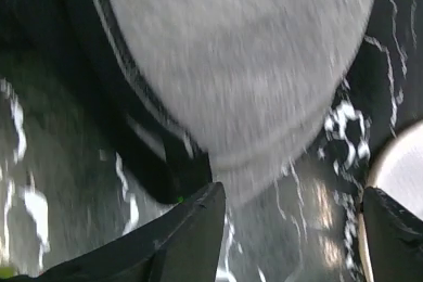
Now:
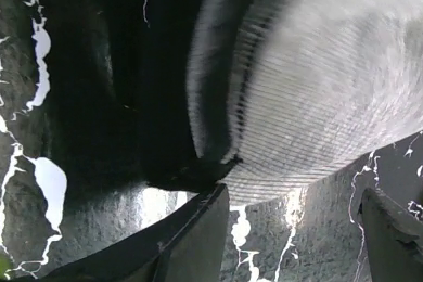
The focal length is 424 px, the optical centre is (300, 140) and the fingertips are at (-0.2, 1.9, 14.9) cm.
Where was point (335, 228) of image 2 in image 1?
[270, 223]
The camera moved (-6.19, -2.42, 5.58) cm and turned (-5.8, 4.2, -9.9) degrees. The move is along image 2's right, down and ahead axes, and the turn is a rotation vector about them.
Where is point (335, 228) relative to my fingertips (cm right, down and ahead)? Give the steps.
In image 1: (270, 223)
Lens distortion: small
Corrected for the turn = (270, 223) rotated by (5.8, -4.2, 9.9) degrees = (229, 171)
Shift in x = 229 - 335 = -106 px
Pixels from centre = 229 - 300 = -71 px
Depth = (focal length * move right - pixels from centre * move ahead) / shift = (424 * (-6.19) - (-71) * 5.58) / (-106) = (-2624.56 - (-396.18)) / (-106) = -2228.38 / (-106) = 21.0 cm
Right of the camera = (x - centre x) * depth / focal length = (335 - 300) * 21.0 / 424 = 1.7 cm
Down from the camera = (y - centre y) * depth / focal length = (228 - 140) * 21.0 / 424 = 4.4 cm
From the fingertips = (right, down, depth) - fingertips = (1.7, 4.4, 21.0) - (-0.2, 1.9, 14.9) = (1.9, 2.5, 6.1) cm
Is that point where the fingertips would close? no
